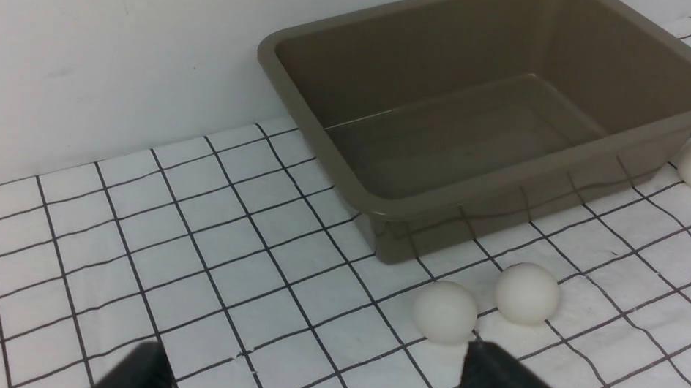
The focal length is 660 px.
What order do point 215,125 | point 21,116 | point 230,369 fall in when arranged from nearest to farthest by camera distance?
point 230,369, point 21,116, point 215,125

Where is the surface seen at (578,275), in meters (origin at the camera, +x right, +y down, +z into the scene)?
(0.164, 0.058, 0.477)

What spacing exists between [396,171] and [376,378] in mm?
191

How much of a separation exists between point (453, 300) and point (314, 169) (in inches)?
7.26

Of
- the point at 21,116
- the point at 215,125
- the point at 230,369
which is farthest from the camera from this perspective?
the point at 215,125

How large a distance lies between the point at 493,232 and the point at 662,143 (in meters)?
0.13

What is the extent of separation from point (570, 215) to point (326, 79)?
0.22 metres

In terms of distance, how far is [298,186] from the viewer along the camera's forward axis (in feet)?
1.77

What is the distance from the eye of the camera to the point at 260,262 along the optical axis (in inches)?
18.76

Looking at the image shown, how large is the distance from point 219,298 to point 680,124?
1.085 ft

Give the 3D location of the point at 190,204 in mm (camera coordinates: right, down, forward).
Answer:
(-123, 9, 518)

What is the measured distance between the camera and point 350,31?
530 millimetres

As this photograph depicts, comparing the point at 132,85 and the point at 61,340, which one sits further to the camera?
the point at 132,85

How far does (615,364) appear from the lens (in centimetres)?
42.3

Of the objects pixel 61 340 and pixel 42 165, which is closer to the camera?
pixel 61 340

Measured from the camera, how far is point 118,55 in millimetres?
484

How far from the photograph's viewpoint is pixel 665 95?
526 mm

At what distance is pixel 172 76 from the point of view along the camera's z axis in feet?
1.70

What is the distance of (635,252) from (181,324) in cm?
32.8

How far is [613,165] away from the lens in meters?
0.48

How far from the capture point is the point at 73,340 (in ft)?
1.39

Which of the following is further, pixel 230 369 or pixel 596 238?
pixel 596 238

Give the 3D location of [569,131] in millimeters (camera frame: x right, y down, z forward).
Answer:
(193, -53, 588)
